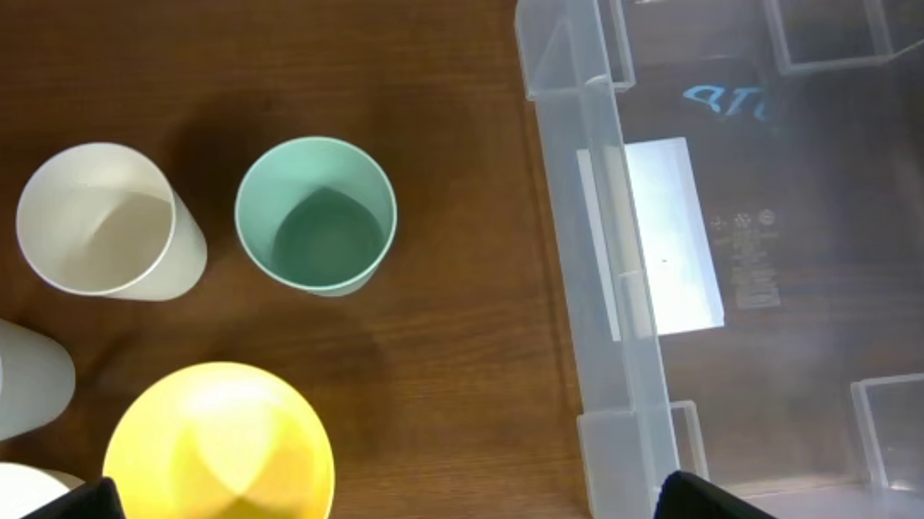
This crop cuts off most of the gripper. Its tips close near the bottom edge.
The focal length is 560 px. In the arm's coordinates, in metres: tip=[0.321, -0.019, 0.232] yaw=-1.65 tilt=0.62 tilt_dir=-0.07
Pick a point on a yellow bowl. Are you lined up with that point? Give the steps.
Yellow bowl: at (219, 480)
Spot straight below the gripper: (397, 433)
Offset right in the image: about -0.106 m
Offset up in the image: about -0.028 m
Image right, in the arm's axes = (cos(yaw), sin(yaw)) = (cos(-1.65), sin(-1.65)) = (-0.079, -0.997)
Image up, in the arm's axes = (-sin(yaw), cos(yaw)) = (0.997, -0.079)
Move = offset right * image right + offset up * image up = -0.106 * (-0.079, -0.997) + (-0.028) * (0.997, -0.079) = (-0.020, 0.108) m
Goal = tip + move = (0.321, -0.019) + (-0.020, 0.108) = (0.301, 0.089) m
Length of the move = sqrt((-0.020)^2 + 0.108^2) = 0.110 m
Lined up (within 0.02 m)? 0.110 >= 0.02, so no
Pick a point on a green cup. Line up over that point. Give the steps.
Green cup: at (313, 213)
Spot straight below the gripper: (397, 433)
Offset right in the image: about -0.053 m
Offset up in the image: about 0.135 m
Image right, in the arm's axes = (cos(yaw), sin(yaw)) = (cos(-1.65), sin(-1.65)) = (-0.079, -0.997)
Image up, in the arm's axes = (-sin(yaw), cos(yaw)) = (0.997, -0.079)
Move = offset right * image right + offset up * image up = -0.053 * (-0.079, -0.997) + 0.135 * (0.997, -0.079) = (0.139, 0.042) m
Goal = tip + move = (0.321, -0.019) + (0.139, 0.042) = (0.460, 0.023) m
Length of the move = sqrt(0.139^2 + 0.042^2) = 0.145 m
Lined up to begin with (within 0.02 m)? 0.145 >= 0.02, so no
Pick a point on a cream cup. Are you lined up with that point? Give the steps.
Cream cup: at (106, 220)
Spot straight below the gripper: (397, 433)
Offset right in the image: about -0.171 m
Offset up in the image: about 0.123 m
Image right, in the arm's axes = (cos(yaw), sin(yaw)) = (cos(-1.65), sin(-1.65)) = (-0.079, -0.997)
Image up, in the arm's axes = (-sin(yaw), cos(yaw)) = (0.997, -0.079)
Move = offset right * image right + offset up * image up = -0.171 * (-0.079, -0.997) + 0.123 * (0.997, -0.079) = (0.136, 0.161) m
Goal = tip + move = (0.321, -0.019) + (0.136, 0.161) = (0.457, 0.142) m
Length of the move = sqrt(0.136^2 + 0.161^2) = 0.211 m
Lined up (within 0.02 m)? 0.211 >= 0.02, so no
